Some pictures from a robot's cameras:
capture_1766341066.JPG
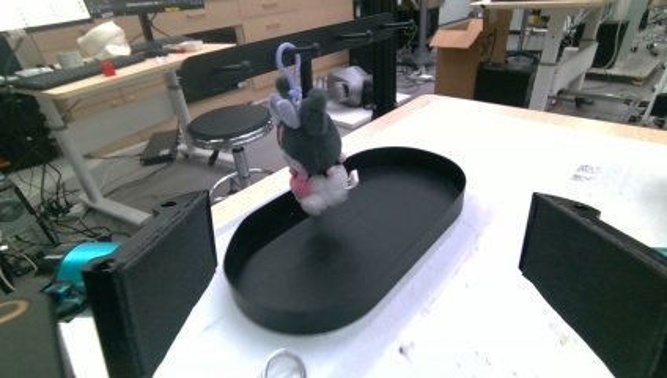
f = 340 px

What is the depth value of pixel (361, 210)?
0.39 meters.

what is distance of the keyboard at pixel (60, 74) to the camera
1.18 meters.

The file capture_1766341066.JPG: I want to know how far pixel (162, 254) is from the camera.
0.07 meters.

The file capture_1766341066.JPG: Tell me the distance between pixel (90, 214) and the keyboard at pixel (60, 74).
0.68 meters.

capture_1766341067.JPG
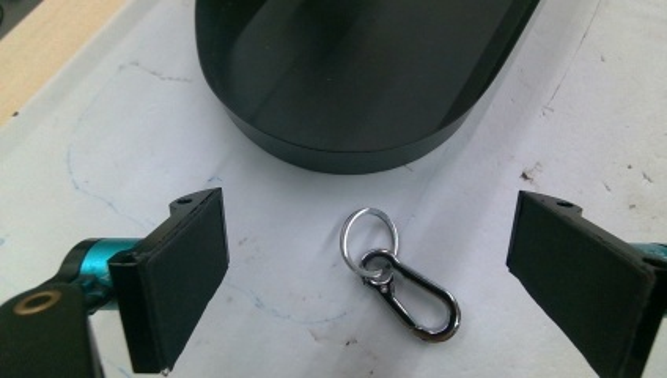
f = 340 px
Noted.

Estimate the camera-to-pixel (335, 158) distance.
0.15 meters.

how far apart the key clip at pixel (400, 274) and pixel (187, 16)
0.19 meters.

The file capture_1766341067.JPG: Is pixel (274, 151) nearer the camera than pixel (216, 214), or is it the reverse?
Pixel (216, 214).

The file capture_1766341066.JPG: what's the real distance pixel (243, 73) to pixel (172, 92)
1.72 meters.

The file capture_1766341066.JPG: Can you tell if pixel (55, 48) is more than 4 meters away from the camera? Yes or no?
No.

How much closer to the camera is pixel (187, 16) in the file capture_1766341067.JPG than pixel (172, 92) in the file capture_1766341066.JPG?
1.55 meters.

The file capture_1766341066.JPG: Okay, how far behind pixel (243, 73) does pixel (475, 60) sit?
1.79 meters.

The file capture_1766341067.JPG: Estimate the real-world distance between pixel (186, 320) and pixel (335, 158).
0.09 meters.

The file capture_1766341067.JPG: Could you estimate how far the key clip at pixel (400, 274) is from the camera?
0.15 meters.

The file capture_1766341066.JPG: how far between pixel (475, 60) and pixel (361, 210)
2.01 meters.

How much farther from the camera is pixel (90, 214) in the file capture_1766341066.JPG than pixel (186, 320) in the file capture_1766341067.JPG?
1.50 meters.

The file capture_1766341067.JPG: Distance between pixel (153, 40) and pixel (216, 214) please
0.15 meters.

